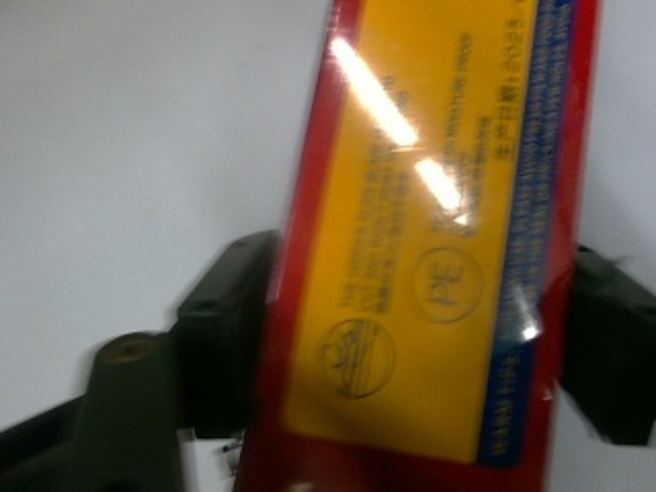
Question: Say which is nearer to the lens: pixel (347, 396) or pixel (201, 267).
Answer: Pretty sure it's pixel (347, 396).

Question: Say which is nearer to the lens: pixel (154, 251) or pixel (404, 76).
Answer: Pretty sure it's pixel (404, 76).

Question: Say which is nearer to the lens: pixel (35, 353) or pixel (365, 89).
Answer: Pretty sure it's pixel (365, 89).

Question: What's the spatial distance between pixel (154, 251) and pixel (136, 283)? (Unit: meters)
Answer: Just about 0.011 m.

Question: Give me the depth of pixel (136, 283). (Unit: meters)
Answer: The depth is 0.134 m.

